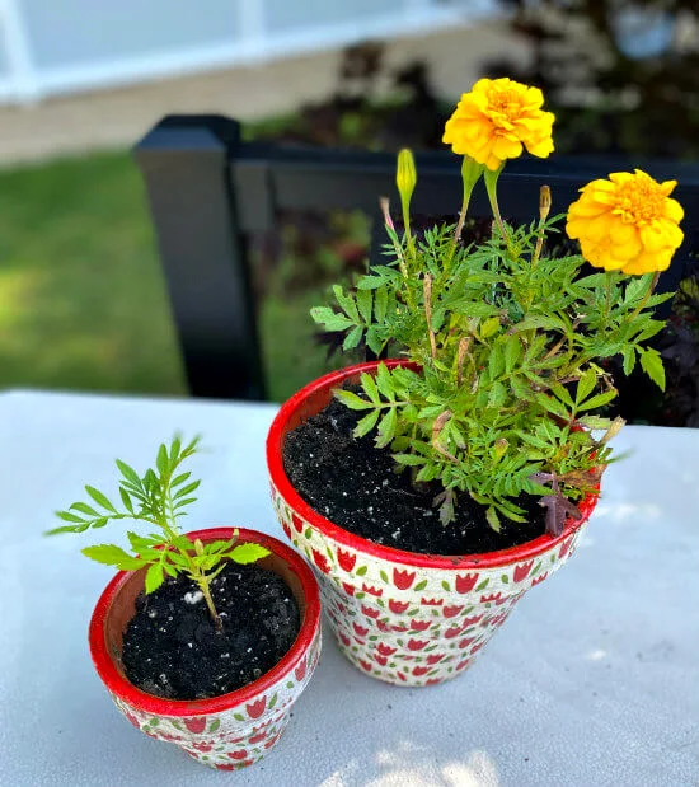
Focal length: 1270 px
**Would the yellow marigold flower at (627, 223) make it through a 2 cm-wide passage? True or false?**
false

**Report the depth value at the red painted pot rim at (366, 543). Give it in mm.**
Somewhere near 583 mm.

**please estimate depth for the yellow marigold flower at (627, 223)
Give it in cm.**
That's 50.8 cm.

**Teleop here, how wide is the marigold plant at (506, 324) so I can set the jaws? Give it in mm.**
I'd estimate 154 mm.

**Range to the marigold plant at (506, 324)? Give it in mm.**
The marigold plant at (506, 324) sits about 617 mm away.

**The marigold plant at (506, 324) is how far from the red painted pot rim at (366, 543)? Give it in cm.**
Estimated: 12.8 cm.

